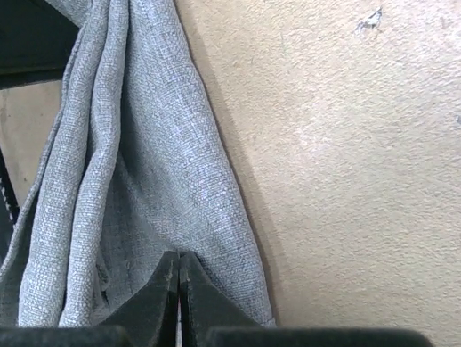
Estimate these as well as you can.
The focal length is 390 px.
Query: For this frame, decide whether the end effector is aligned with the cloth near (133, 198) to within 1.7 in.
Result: Yes.
